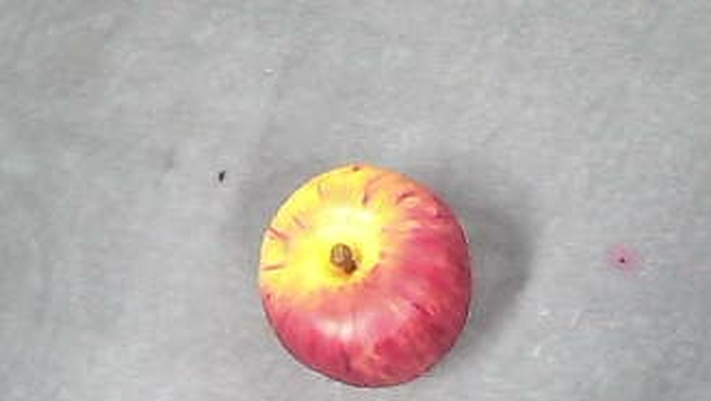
Ignore everything else; how wide is the apple?
Answer:
The apple: about 6.9 centimetres.
